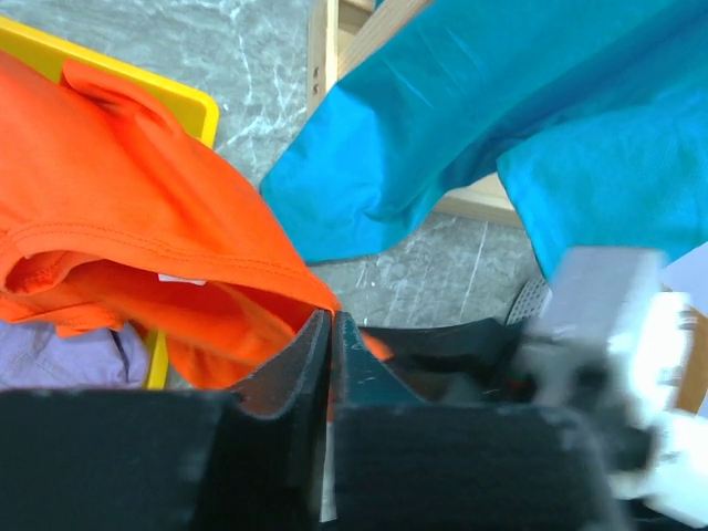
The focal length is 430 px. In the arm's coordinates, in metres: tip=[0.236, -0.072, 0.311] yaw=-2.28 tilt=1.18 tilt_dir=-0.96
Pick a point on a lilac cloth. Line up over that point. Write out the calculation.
Lilac cloth: at (100, 358)
Where the gripper would land: (183, 350)
Error right in the picture ≈ -0.068 m
Error up in the picture ≈ -0.011 m
Picture right, in the arm's axes = (cos(yaw), sin(yaw)) = (cos(-2.28), sin(-2.28)) = (-0.651, -0.759)
Picture up, in the arm's axes = (-sin(yaw), cos(yaw)) = (0.759, -0.651)
Move = error right * picture right + error up * picture up = -0.068 * (-0.651, -0.759) + (-0.011) * (0.759, -0.651) = (0.036, 0.059) m
Target = tip + move = (0.236, -0.072) + (0.036, 0.059) = (0.272, -0.013) m
Distance to move = sqrt(0.036^2 + 0.059^2) = 0.069 m
Lined up before the move (within 0.02 m)? 0.069 >= 0.02, so no
